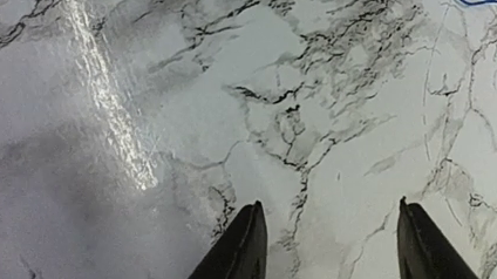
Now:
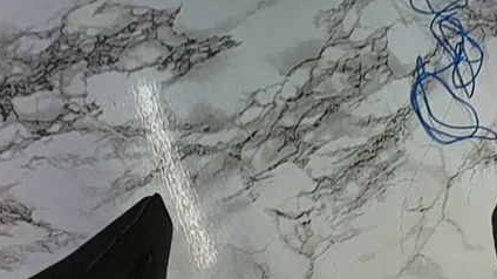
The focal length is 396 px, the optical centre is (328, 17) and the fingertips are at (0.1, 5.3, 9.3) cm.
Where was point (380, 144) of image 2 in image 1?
out of view
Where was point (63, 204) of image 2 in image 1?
out of view
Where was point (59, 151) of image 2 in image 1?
out of view
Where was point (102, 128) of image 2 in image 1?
out of view
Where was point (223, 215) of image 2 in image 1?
[149, 97]
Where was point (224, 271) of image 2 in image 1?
[156, 204]
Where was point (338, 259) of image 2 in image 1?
[343, 170]
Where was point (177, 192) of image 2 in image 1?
[67, 56]
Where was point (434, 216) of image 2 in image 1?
[460, 103]
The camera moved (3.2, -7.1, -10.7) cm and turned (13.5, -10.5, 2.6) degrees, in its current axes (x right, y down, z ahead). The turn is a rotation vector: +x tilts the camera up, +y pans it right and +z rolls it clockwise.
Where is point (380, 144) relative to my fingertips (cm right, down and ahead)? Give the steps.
In image 1: out of view, so can't triangulate
Depth: about 31.4 cm
Right of the camera: about 4.3 cm
Down from the camera: about 10.5 cm
From the fingertips = (right, down, depth) - fingertips = (4.3, 10.5, 31.4) - (0.1, 5.3, 9.3) = (4.2, 5.2, 22.1) cm
Between the fingers? no
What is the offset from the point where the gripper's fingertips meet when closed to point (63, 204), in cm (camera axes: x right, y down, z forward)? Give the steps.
In image 1: out of view, so can't triangulate
Depth: about 19.6 cm
Right of the camera: about -17.1 cm
Down from the camera: about 12.1 cm
From the fingertips = (right, down, depth) - fingertips = (-17.1, 12.1, 19.6) - (0.1, 5.3, 9.3) = (-17.2, 6.8, 10.3) cm
Between the fingers? no
